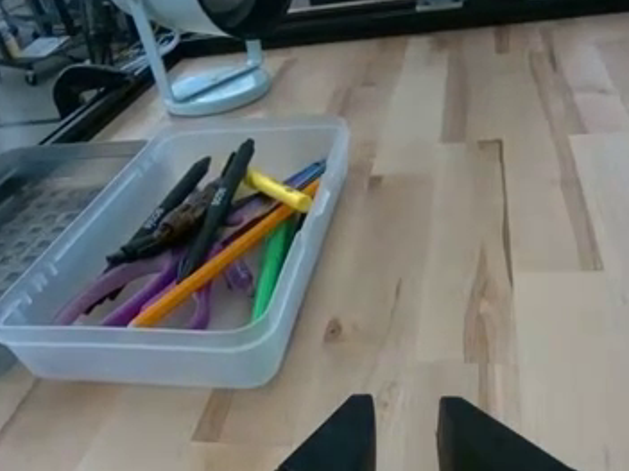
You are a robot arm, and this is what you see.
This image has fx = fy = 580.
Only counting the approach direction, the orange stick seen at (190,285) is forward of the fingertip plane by 18.1 centimetres.
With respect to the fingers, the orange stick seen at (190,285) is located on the left.
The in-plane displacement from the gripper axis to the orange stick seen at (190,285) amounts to 9.1 centimetres to the left and 2.8 centimetres down.
